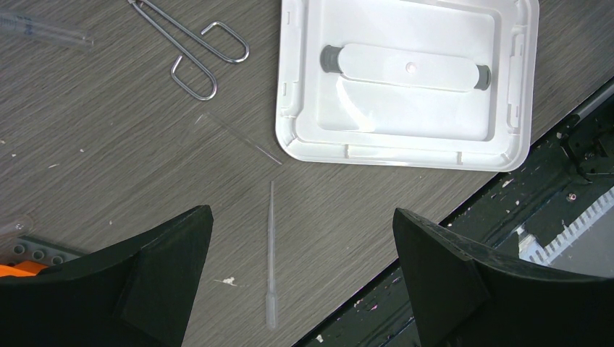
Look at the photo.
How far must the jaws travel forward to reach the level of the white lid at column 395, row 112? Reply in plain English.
Depth-wise, along the approach, the white lid lies in front of the fingers by 19.2 centimetres.
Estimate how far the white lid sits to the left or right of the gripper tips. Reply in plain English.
The left/right gap between the gripper fingers and the white lid measures 10.2 centimetres to the right.
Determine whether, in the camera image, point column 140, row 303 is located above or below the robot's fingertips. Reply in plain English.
Point column 140, row 303 appears below the robot's fingertips in the camera image.
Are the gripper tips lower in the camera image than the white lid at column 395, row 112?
Yes.
